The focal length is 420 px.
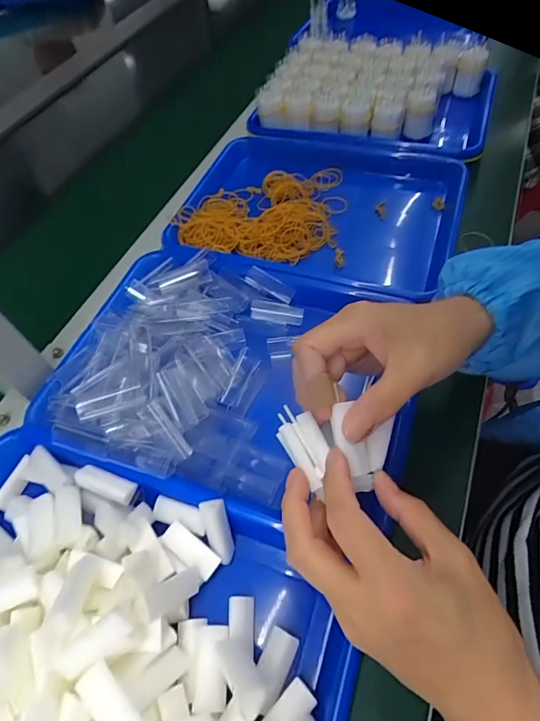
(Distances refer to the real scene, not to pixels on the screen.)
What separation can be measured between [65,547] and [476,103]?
77.7cm

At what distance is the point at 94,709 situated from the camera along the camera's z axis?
0.230 m

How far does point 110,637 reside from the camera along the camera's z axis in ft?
0.802

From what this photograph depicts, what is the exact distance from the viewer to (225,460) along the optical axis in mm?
356

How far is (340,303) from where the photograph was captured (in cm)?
44.1

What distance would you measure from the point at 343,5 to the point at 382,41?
0.289 metres

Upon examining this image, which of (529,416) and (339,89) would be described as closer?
(529,416)

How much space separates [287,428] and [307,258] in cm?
26.8

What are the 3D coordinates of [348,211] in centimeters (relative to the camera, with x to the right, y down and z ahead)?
(9.9, -18.8, 52.8)

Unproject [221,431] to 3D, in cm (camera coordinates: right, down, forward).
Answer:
(-4.3, 6.2, 36.8)

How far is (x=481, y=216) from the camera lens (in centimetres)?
77.4

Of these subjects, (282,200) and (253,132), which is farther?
(253,132)

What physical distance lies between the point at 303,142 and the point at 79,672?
623 mm

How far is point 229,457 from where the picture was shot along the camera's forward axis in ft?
1.176

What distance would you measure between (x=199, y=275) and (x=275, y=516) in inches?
9.76

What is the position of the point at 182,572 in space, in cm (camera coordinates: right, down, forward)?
(-6.2, 15.0, 29.7)

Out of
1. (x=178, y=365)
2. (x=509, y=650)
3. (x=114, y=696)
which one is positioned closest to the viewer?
(x=509, y=650)

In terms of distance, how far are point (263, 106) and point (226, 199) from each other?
0.522 feet

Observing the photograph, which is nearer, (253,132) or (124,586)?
(124,586)

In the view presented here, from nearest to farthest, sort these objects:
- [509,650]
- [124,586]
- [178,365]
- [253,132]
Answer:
[509,650], [124,586], [178,365], [253,132]

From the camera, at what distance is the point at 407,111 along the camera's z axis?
55.2 centimetres

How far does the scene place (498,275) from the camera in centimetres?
28.5

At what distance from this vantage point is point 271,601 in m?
0.305
